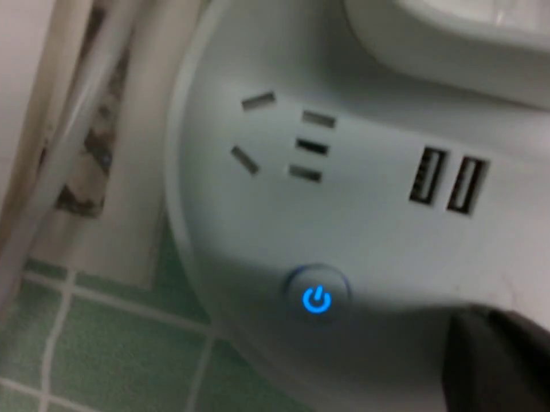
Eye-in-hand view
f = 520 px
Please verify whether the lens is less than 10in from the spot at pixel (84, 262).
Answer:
Yes.
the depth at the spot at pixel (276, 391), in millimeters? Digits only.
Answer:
162
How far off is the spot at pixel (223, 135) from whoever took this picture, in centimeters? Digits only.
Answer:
12.1
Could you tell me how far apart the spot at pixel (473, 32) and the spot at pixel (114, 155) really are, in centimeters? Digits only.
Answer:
11.5
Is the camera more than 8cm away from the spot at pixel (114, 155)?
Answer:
Yes.
